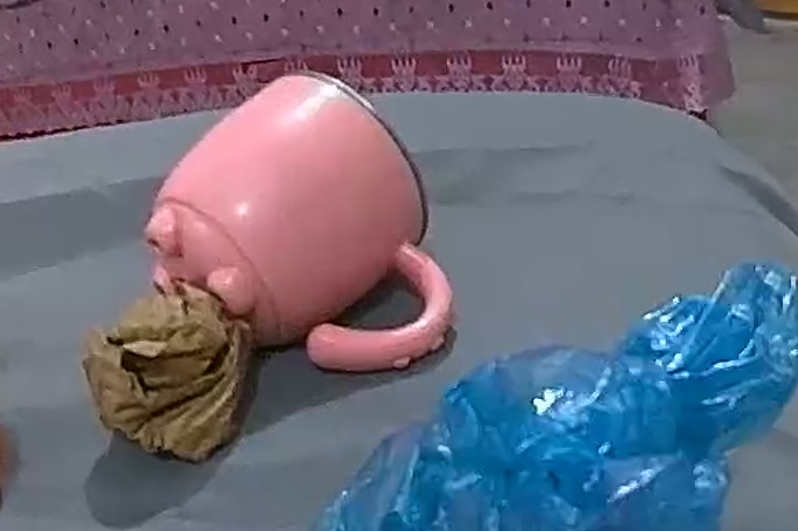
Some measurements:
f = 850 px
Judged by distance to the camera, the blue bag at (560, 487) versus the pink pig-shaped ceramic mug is closer.
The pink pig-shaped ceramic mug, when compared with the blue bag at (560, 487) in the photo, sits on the left.
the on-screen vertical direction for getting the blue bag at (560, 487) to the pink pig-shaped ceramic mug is up
